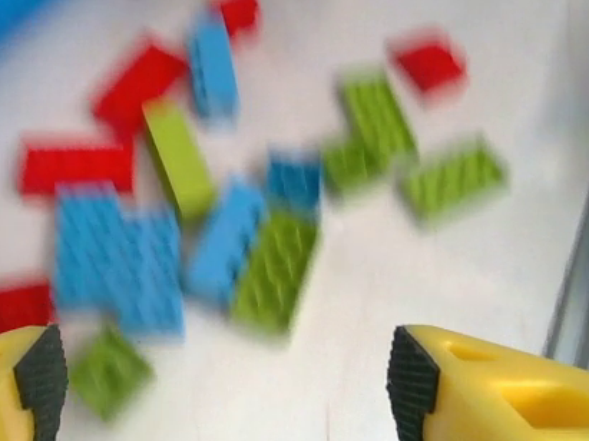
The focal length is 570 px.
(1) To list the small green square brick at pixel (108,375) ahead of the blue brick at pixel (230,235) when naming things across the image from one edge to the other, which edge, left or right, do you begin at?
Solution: left
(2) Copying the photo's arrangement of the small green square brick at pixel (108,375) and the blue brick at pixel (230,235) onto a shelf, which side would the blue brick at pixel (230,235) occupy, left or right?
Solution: right
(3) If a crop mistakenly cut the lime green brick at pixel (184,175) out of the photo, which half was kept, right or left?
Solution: right
